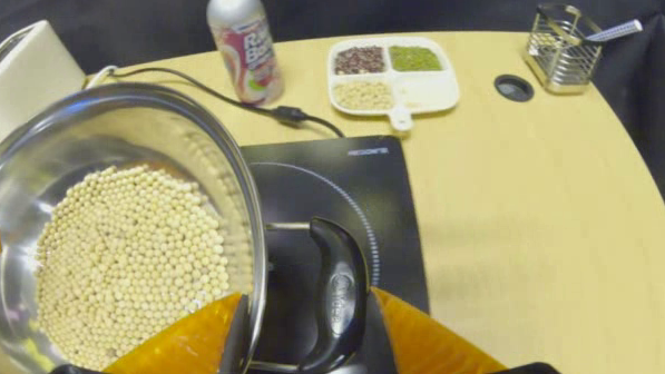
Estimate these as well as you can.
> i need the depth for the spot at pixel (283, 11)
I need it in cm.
About 55.5 centimetres.
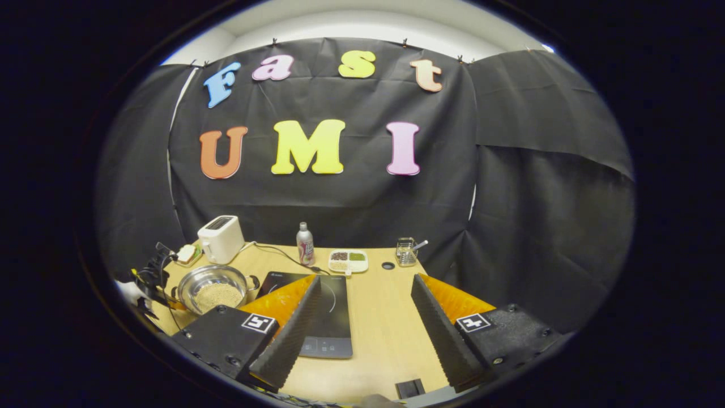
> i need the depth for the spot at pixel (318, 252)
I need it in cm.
About 78.4 centimetres.
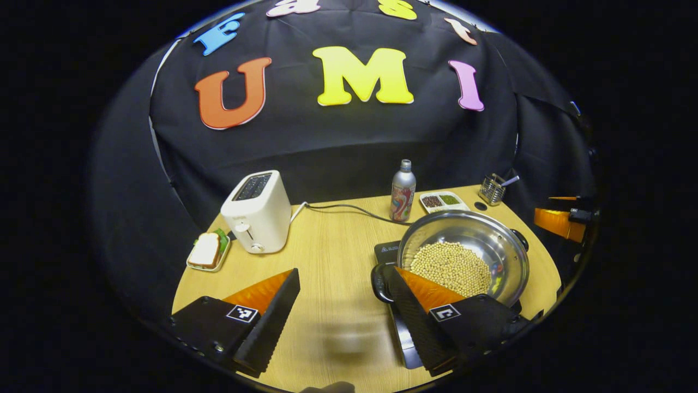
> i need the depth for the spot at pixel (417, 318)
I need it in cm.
About 7.6 centimetres.
